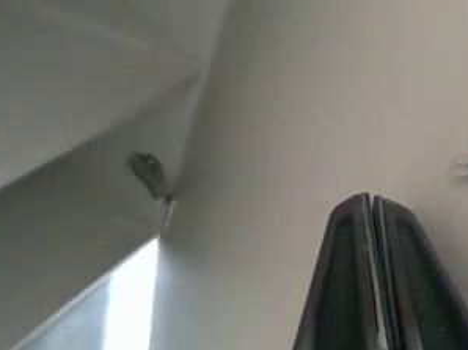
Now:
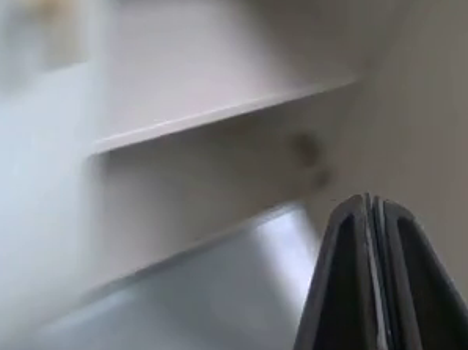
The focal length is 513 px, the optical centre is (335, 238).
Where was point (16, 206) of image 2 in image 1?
out of view
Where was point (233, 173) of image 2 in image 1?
[57, 229]
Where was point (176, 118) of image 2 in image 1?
out of view
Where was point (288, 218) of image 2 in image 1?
[152, 258]
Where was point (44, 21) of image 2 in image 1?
out of view
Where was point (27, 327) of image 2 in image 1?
out of view
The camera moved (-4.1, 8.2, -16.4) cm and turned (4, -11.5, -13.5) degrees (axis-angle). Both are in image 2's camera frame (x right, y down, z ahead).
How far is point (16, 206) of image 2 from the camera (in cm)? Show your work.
Same point in image 1: out of view, so can't triangulate
Depth by eye: about 50.2 cm
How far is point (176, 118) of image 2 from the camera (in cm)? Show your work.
Same point in image 1: out of view, so can't triangulate
Depth by eye: about 52.1 cm
